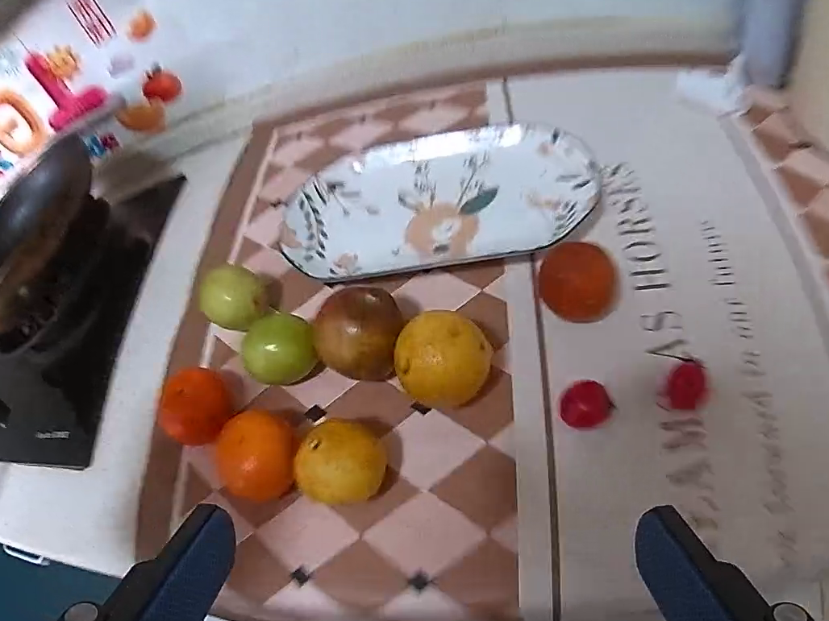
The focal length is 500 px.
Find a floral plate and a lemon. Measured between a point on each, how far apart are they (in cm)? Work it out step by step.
Floral plate: pixel (457, 197), depth ≈ 40.7 cm
Lemon: pixel (443, 349), depth ≈ 29.7 cm
Offset in the image plane ≈ 13.5 cm
Depth offset = 40.7 − 29.7 = 11.0 cm
Total distance = √(offset in the image plane² + depth offset²) = √(13.5² + 11.0²) = 17.4 cm
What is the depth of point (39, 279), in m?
0.39
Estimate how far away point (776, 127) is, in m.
0.38
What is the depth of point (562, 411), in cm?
29.9
